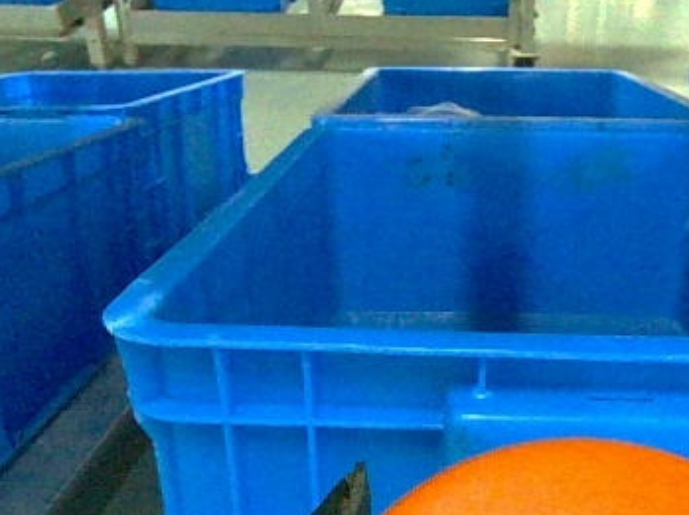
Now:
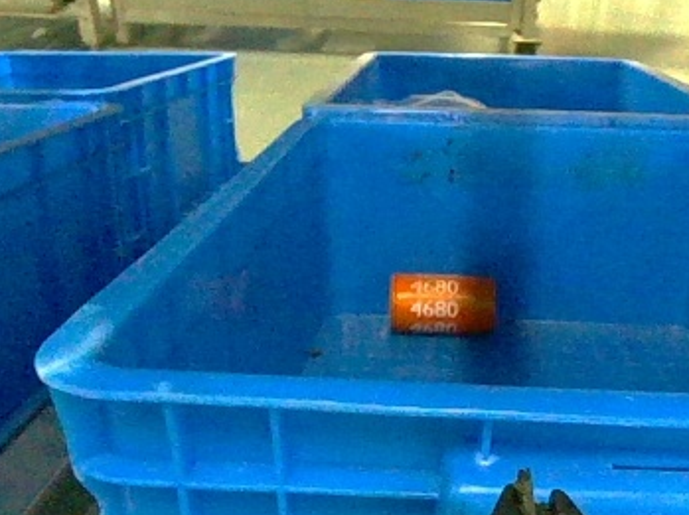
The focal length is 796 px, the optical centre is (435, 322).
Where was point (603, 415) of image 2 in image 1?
[577, 351]
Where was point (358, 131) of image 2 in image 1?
[363, 138]
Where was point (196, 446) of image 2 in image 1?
[239, 388]
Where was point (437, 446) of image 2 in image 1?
[442, 386]
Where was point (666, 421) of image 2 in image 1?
[630, 356]
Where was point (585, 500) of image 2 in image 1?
[564, 422]
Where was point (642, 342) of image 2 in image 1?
[633, 332]
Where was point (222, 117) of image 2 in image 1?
[232, 131]
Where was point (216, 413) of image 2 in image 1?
[255, 358]
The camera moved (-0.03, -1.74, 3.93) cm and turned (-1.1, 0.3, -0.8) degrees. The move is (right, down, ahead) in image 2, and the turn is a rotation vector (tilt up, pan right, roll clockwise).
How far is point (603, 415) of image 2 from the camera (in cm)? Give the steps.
Match in image 1: (577, 351)
Lens distortion: small
Without the rotation = (577, 351) rotated by (1.1, -0.3, 0.8) degrees = (572, 338)
Parallax in y = 338 - 415 = -77 px
Pixels from centre = 338 - 322 = 16 px
Depth = (focal length * move down - pixels from centre * move ahead) / parallax = (796 * (-1.74) - 16 * 3.93) / (-77) = (-1385.04 - 62.88) / (-77) = -1447.92 / (-77) = 18.8 cm
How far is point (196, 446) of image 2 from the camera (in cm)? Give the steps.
Match in image 1: (239, 388)
Lens distortion: small
Without the rotation = (239, 388) rotated by (1.1, -0.3, 0.8) degrees = (234, 370)
Parallax in y = 370 - 446 = -76 px
Pixels from centre = 370 - 322 = 48 px
Depth = (focal length * move down - pixels from centre * move ahead) / parallax = (796 * (-1.74) - 48 * 3.93) / (-76) = (-1385.04 - 188.64) / (-76) = -1573.68 / (-76) = 20.7 cm
